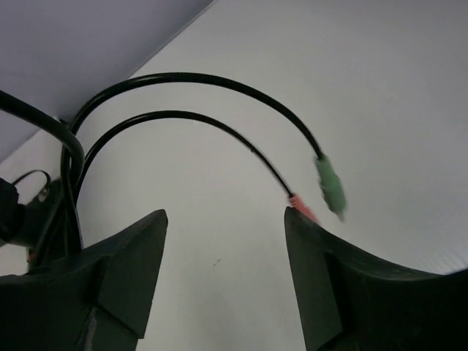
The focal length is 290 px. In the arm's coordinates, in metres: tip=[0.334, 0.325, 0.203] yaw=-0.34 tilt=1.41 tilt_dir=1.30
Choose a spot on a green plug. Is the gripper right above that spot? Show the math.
Green plug: pixel (330, 183)
Spot straight below the gripper: (302, 276)
Offset right in the image ≈ 0.043 m
Offset up in the image ≈ 0.091 m
Image right, in the arm's axes = (cos(yaw), sin(yaw)) = (cos(-0.34), sin(-0.34)) = (0.943, -0.333)
Image up, in the arm's axes = (-sin(yaw), cos(yaw)) = (0.333, 0.943)
Move = offset right · image right + offset up · image up = 0.043 · (0.943, -0.333) + 0.091 · (0.333, 0.943) = (0.071, 0.071) m
Goal = tip + move = (0.334, 0.325) + (0.071, 0.071) = (0.405, 0.396) m
Distance to move = √(0.071² + 0.071²) = 0.100 m
Lined up (within 0.02 m)? 0.100 ≥ 0.02, so no
